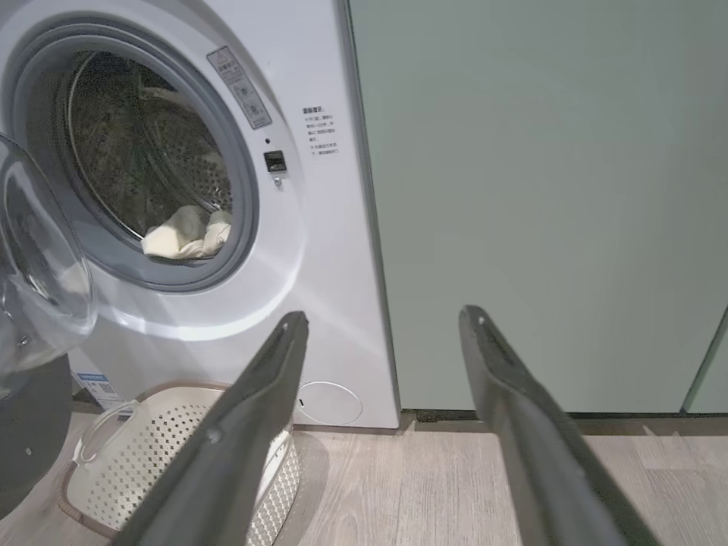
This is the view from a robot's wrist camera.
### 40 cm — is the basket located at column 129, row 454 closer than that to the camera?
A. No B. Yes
A. No

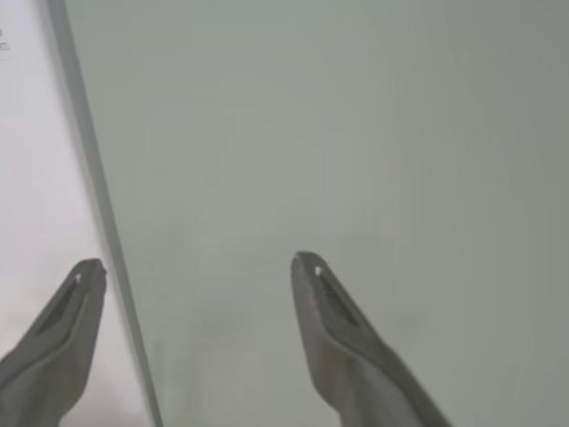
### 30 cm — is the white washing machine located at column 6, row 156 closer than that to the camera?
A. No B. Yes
B. Yes

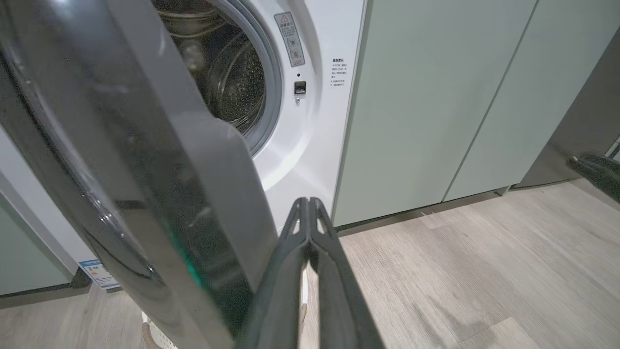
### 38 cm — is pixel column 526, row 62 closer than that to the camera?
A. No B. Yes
A. No

